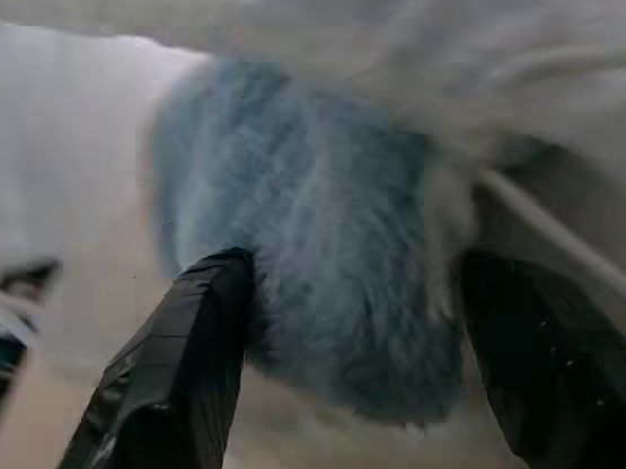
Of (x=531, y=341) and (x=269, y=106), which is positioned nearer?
(x=531, y=341)

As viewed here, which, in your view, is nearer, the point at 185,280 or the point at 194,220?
the point at 185,280

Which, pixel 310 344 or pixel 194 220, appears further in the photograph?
pixel 194 220

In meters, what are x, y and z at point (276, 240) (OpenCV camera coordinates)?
(-0.007, 0.001, 0.084)

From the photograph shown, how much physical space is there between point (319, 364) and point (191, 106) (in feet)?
0.234

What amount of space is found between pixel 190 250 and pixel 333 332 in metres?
0.047

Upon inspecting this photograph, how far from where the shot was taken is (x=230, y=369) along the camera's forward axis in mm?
75

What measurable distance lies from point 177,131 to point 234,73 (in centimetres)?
2.7

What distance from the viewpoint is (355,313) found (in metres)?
0.072

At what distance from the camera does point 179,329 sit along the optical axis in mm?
65

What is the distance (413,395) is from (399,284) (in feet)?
0.064

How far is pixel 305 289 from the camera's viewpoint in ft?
0.254

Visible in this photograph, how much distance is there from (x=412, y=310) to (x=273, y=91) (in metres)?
0.052

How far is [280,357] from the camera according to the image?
83 millimetres

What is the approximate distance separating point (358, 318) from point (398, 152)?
2.8cm

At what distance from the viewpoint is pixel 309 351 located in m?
0.077

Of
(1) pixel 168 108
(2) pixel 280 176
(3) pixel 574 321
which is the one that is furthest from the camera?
(1) pixel 168 108

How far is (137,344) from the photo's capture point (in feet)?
0.212

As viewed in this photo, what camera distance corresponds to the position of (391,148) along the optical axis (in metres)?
0.072

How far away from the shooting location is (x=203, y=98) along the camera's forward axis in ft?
0.348

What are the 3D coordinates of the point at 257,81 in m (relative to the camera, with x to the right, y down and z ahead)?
(-0.012, -0.032, 0.093)

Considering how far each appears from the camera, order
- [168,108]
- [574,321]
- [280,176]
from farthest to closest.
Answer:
[168,108] > [280,176] > [574,321]

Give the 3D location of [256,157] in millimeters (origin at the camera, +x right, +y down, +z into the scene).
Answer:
(-12, -16, 93)
